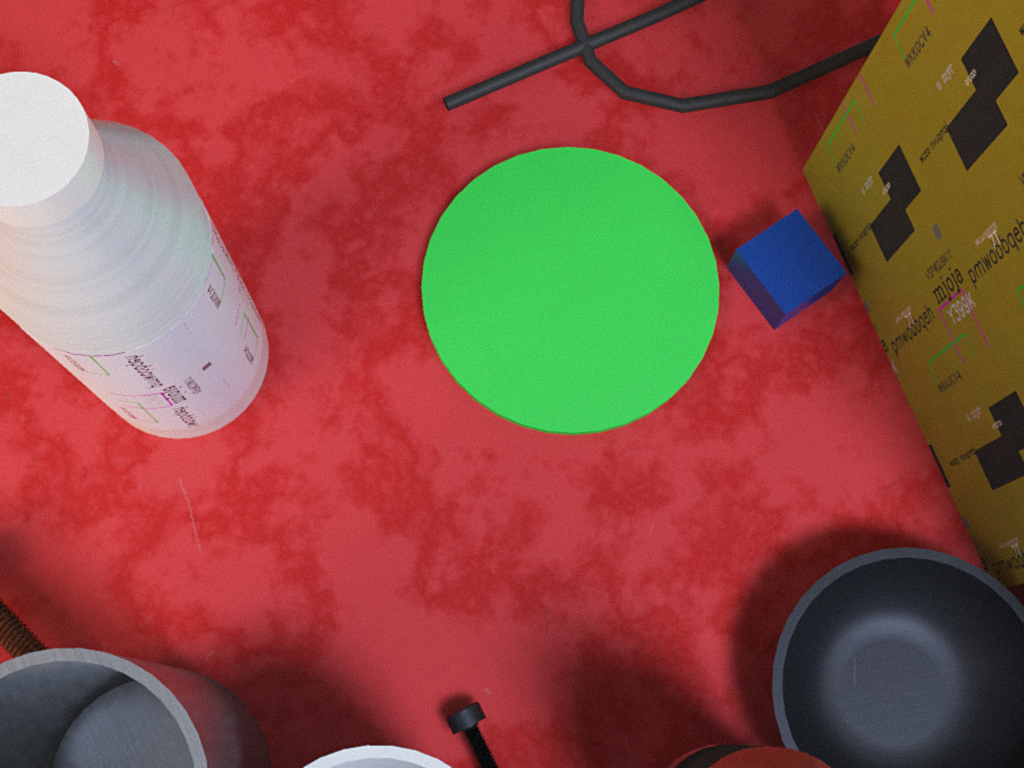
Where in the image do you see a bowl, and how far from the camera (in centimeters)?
(903, 666), 46.3 centimeters

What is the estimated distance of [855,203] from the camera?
46.9 cm

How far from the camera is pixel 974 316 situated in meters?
0.414

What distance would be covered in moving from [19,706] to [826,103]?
12.71 inches

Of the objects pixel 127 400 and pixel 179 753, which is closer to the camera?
pixel 127 400

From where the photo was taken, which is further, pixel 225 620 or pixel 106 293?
pixel 225 620

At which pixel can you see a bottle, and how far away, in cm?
(121, 266), 34.2 cm

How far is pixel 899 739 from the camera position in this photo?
458mm

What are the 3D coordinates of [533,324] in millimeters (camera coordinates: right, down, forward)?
(7, -20, 486)

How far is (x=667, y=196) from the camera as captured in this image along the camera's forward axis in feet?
1.630

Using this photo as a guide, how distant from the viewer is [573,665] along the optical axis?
46.5cm

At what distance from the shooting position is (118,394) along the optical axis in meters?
0.417

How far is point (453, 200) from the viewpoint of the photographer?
0.495 metres

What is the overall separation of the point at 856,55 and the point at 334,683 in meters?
0.275

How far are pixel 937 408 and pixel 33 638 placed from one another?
0.288 m

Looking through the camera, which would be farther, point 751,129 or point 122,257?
point 751,129

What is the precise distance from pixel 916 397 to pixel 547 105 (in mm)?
158

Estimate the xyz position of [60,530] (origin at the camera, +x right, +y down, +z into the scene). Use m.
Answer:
(-0.143, 0.047, 0.470)

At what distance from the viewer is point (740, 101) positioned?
50.6 centimetres
